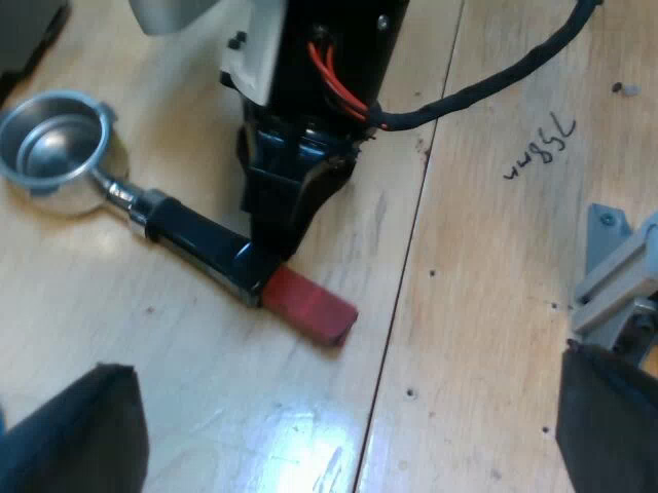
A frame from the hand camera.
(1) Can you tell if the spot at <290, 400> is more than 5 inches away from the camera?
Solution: Yes
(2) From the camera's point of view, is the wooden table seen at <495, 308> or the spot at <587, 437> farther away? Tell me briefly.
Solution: Farther: the wooden table seen at <495, 308>
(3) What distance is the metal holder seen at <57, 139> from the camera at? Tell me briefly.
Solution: Maybe 13.4 inches.
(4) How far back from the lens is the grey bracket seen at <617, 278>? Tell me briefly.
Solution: Roughly 12.0 inches.
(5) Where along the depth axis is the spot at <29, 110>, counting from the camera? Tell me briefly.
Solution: Roughly 12.9 inches from the viewpoint.
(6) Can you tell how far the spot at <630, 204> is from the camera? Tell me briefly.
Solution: Looks like 15.0 inches.
